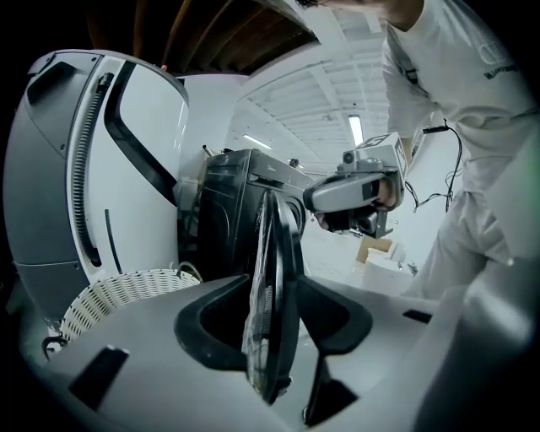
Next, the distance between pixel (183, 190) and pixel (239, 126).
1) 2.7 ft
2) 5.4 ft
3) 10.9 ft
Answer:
3
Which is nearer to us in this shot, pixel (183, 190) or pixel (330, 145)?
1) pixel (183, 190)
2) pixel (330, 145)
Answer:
1
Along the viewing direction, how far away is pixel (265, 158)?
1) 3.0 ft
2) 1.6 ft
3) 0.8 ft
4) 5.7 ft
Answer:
2
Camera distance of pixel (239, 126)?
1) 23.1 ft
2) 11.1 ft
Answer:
2
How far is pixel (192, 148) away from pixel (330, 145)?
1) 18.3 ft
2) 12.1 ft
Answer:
2
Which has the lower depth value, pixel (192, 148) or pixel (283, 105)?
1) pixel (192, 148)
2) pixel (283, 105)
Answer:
1
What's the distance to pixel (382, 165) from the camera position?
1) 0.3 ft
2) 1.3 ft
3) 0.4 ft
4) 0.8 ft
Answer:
3
